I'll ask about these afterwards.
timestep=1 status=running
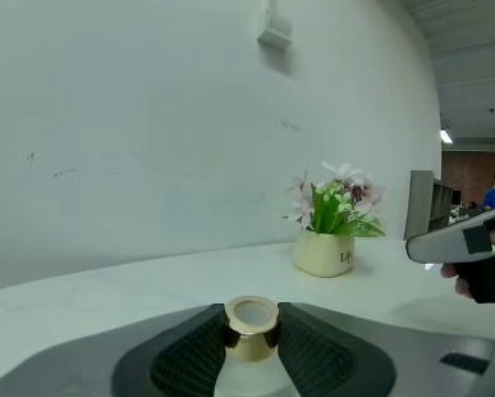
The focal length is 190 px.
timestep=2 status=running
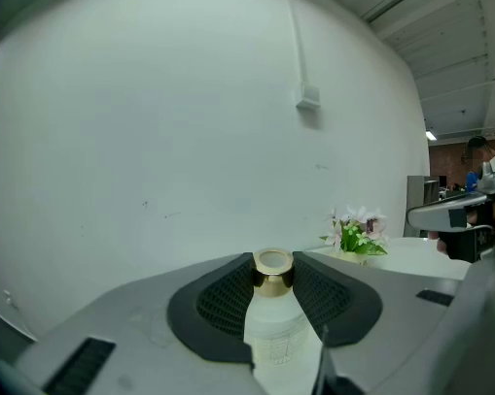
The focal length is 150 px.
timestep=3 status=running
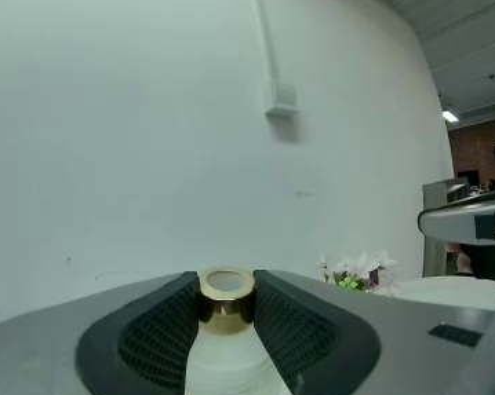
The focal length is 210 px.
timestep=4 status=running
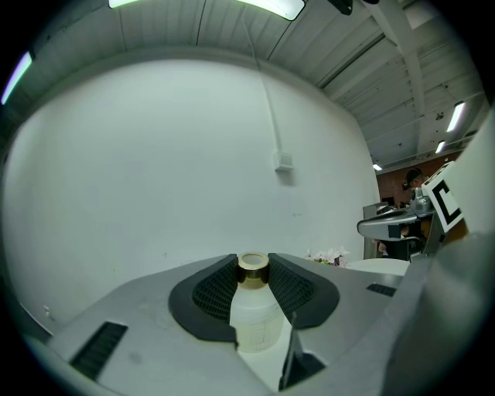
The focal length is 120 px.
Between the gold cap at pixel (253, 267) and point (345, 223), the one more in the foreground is the gold cap at pixel (253, 267).
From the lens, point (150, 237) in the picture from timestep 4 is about 320 millimetres away.
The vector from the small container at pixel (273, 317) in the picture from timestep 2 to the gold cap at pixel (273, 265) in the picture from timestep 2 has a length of 243 millimetres.
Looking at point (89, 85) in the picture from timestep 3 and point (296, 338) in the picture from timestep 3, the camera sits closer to point (296, 338) in the picture from timestep 3.
